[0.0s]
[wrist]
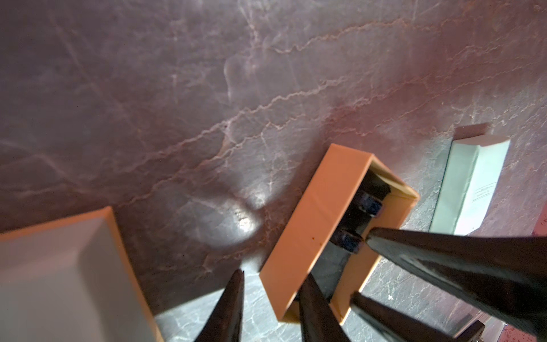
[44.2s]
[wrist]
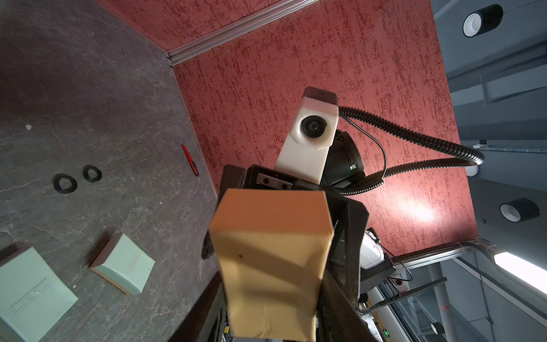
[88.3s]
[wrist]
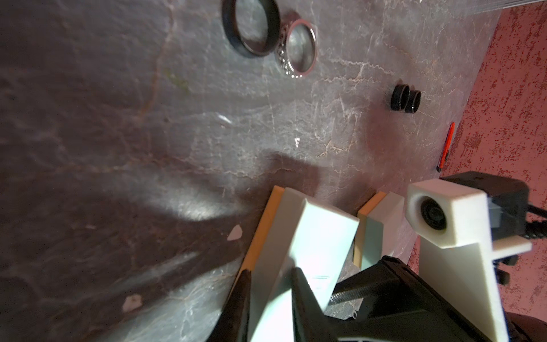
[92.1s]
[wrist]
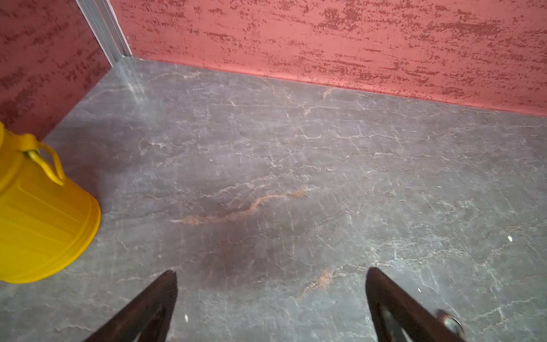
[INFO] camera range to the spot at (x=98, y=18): 13.4 inches
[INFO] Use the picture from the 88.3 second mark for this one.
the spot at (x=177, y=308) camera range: 3.6 inches
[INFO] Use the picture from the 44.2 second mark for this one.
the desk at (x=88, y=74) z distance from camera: 13.9 inches
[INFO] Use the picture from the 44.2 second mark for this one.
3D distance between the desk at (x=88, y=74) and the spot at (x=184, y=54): 17.9 inches
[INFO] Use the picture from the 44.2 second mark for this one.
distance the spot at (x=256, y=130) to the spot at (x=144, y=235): 20.5 inches
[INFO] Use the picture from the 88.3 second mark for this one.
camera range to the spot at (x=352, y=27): 4.7 inches
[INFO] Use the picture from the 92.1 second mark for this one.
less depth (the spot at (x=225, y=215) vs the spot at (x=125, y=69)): The spot at (x=225, y=215)
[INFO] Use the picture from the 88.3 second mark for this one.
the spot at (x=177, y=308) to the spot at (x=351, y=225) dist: 3.9 inches
